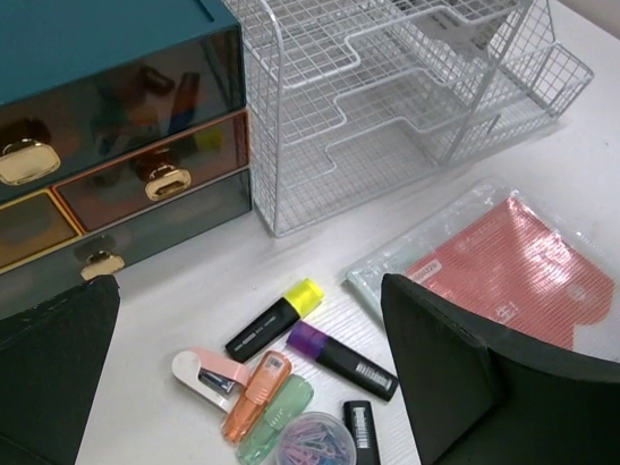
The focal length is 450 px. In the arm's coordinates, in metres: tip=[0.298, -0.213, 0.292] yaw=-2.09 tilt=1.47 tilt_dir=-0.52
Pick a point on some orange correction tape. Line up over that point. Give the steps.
Orange correction tape: at (258, 394)
Going straight down, the gripper lands at: (265, 427)
Error right in the picture ≈ -0.006 m
Error up in the picture ≈ 0.027 m
Picture right, in the arm's axes = (cos(yaw), sin(yaw)) = (cos(-2.09), sin(-2.09)) = (-0.496, -0.868)
Picture up, in the arm's axes = (-sin(yaw), cos(yaw)) = (0.868, -0.496)
Move = error right × picture right + error up × picture up = -0.006 × (-0.496, -0.868) + 0.027 × (0.868, -0.496) = (0.026, -0.008) m
Goal = tip + move = (0.298, -0.213) + (0.026, -0.008) = (0.324, -0.221) m
Length of the move = √(0.026² + (-0.008)²) = 0.027 m
Lined up before moving (within 0.02 m)? 0.027 ≥ 0.02, so no
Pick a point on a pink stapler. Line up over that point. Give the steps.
Pink stapler: at (211, 368)
Going straight down, the gripper lands at: (265, 427)
Error right in the picture ≈ -0.047 m
Error up in the picture ≈ 0.047 m
Picture right, in the arm's axes = (cos(yaw), sin(yaw)) = (cos(-2.09), sin(-2.09)) = (-0.496, -0.868)
Picture up, in the arm's axes = (-sin(yaw), cos(yaw)) = (0.868, -0.496)
Move = error right × picture right + error up × picture up = -0.047 × (-0.496, -0.868) + 0.047 × (0.868, -0.496) = (0.064, 0.017) m
Goal = tip + move = (0.298, -0.213) + (0.064, 0.017) = (0.362, -0.196) m
Length of the move = √(0.064² + 0.017²) = 0.066 m
Lined up before moving (within 0.02 m)? 0.066 ≥ 0.02, so no
